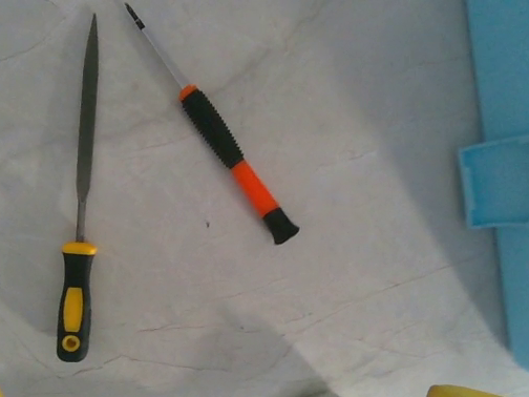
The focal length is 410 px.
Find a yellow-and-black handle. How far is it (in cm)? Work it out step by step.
Position in the image: (78, 252)
Edge pixels: (73, 362), (80, 242)
Size in pixels = √((80 - 73)² + (362 - 242)²) = 120 px
Real size ≈ 6.0 cm
Distance from the camera = focal length × real size / size in pixels = 410 × 6.0 / 120 = 20.5 cm
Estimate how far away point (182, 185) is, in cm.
22.1
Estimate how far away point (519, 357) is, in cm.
25.4
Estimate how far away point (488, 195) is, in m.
0.231
